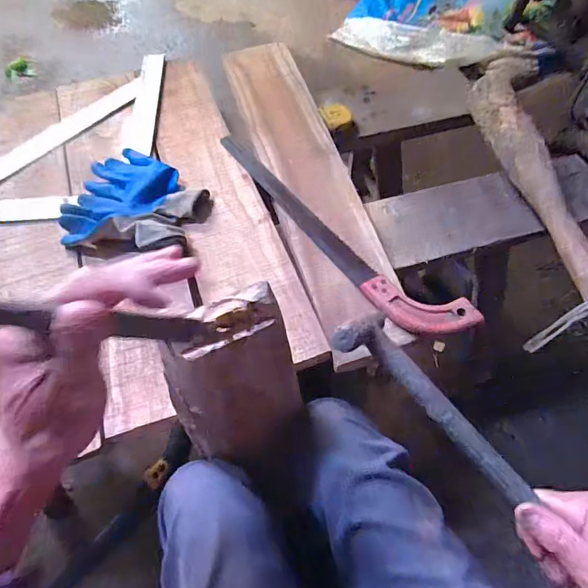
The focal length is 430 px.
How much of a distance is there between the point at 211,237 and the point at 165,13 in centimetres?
179.6

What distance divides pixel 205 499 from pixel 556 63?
2033mm

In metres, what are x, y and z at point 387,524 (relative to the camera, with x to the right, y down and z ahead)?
(0.102, 0.249, 0.470)

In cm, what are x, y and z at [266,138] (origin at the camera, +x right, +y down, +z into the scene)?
(-4.7, -26.3, 73.6)

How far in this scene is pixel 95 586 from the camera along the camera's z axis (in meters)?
0.855

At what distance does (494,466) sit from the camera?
348 mm

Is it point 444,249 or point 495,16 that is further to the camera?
point 495,16

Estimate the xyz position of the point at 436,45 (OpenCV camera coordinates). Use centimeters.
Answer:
(52.7, -92.0, 160.9)

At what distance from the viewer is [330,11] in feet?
6.822

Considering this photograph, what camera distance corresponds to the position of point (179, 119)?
0.765 metres

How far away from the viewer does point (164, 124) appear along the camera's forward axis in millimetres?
760

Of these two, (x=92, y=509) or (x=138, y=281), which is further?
(x=92, y=509)

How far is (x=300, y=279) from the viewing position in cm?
60.2

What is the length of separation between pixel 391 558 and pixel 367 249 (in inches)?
14.96

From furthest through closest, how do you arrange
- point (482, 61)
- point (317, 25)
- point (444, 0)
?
point (317, 25) → point (444, 0) → point (482, 61)

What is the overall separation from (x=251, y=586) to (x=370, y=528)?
0.138m

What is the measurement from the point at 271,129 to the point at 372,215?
0.232m

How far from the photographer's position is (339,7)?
204.7 cm

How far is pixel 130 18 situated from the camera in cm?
191.5

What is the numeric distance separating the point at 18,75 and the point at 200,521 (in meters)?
1.953

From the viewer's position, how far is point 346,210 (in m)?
0.658

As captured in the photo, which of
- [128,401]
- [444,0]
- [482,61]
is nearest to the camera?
[128,401]

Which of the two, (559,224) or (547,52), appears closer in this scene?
(559,224)
